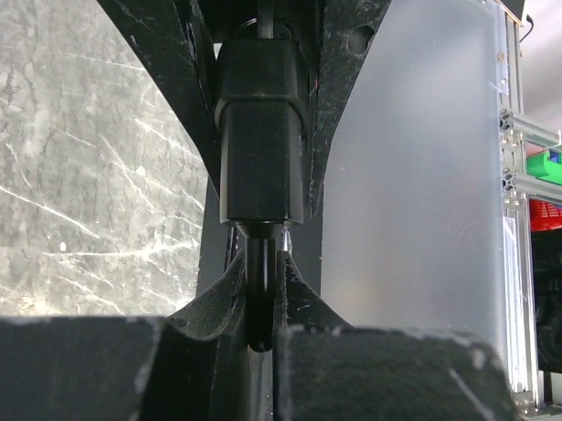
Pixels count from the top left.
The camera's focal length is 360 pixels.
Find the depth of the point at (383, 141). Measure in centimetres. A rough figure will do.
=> 54 cm
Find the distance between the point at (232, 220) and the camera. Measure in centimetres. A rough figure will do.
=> 9 cm
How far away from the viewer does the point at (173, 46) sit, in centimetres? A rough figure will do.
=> 10 cm
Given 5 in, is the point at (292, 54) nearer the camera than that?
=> yes
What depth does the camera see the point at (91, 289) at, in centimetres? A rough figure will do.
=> 35 cm
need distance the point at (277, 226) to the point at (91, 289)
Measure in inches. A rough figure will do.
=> 13 in
